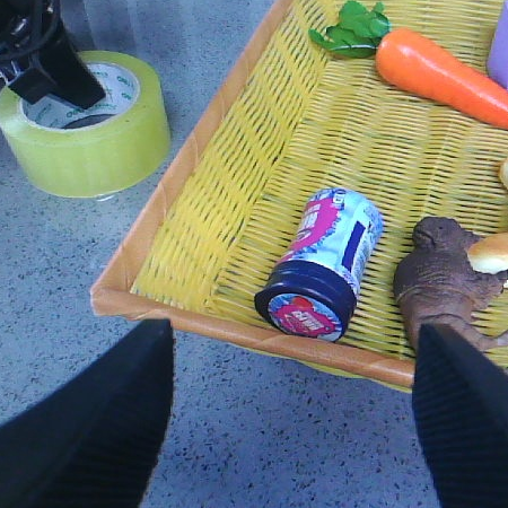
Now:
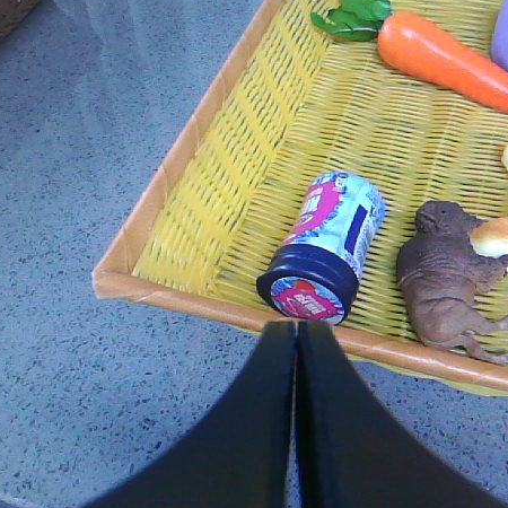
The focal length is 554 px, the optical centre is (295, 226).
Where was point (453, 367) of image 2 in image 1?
hidden
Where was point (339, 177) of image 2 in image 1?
[337, 194]
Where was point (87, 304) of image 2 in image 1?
[85, 320]
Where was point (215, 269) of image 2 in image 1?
[213, 285]
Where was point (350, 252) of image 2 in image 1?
[348, 268]
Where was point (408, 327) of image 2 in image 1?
[405, 344]
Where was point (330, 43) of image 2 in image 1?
[328, 60]
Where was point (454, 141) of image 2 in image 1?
[451, 157]
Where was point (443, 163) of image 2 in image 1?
[440, 178]
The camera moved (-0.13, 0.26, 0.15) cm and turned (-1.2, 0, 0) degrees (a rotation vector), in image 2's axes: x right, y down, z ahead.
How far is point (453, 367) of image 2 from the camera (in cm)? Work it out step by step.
Match in image 1: hidden, so can't triangulate
Depth by eye ≈ 21.6 cm
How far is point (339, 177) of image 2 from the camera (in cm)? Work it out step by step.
Match in image 1: (337, 194)
Lens distortion: small
Corrected for the turn = (337, 194) rotated by (1.2, 0, 0) degrees = (337, 182)
Parallax in y = 182 − 177 = 5 px, too small to triangulate
Depth by eye ≈ 31.2 cm
